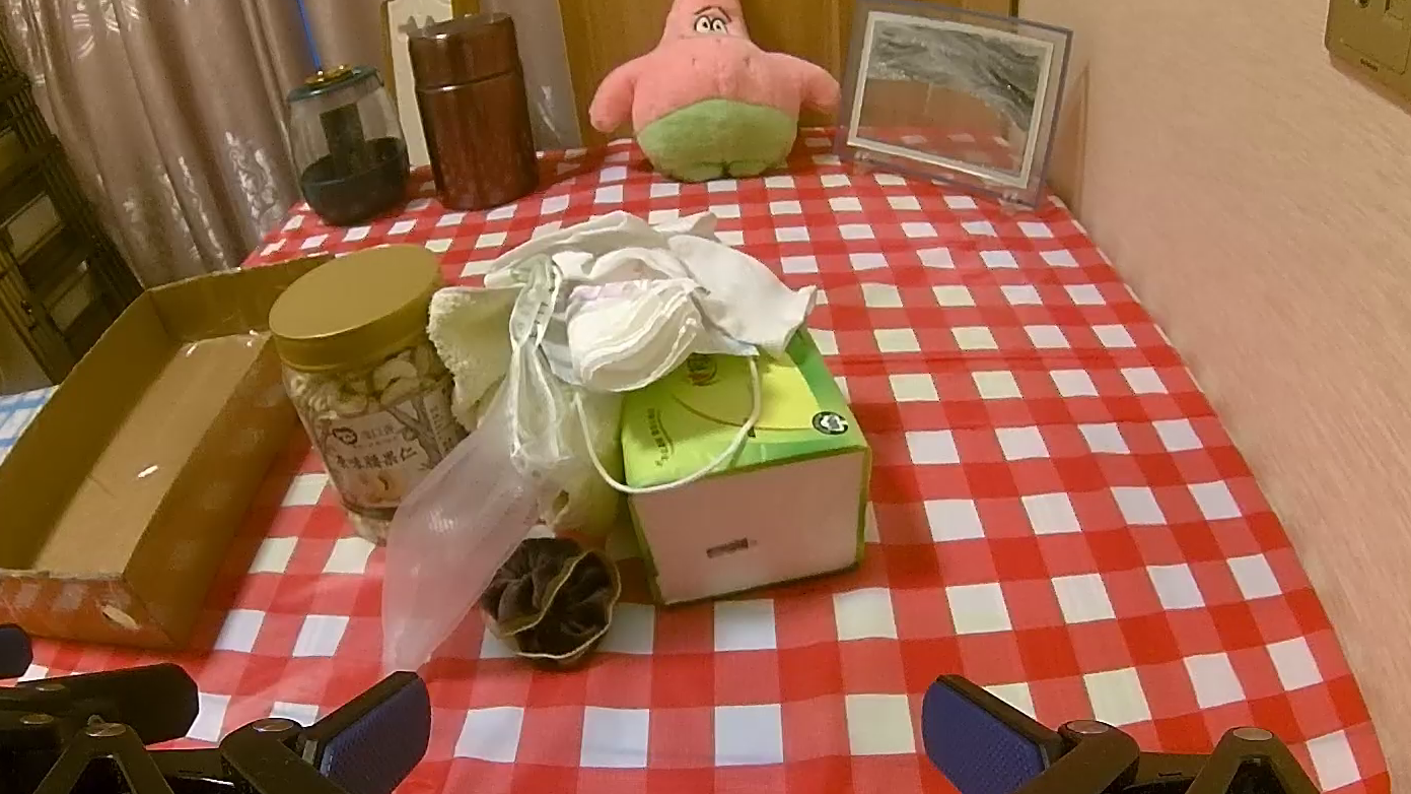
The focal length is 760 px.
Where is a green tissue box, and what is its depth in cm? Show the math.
Pixel: (776, 517)
Edges: (722, 356), (772, 583)
Span in pixels = √((772 − 722)² + (583 − 356)²) = 232 px
Physical span ≈ 10.6 cm
Depth = focal length × physical span ÷ span in pixels = 760 × 10.6 ÷ 232 = 34.7 cm
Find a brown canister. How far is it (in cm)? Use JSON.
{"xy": [466, 64], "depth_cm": 63.4}
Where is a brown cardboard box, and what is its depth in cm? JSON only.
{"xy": [99, 531], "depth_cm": 43.4}
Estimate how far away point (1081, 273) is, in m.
0.534
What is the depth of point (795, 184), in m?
0.685
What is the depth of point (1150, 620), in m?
0.314
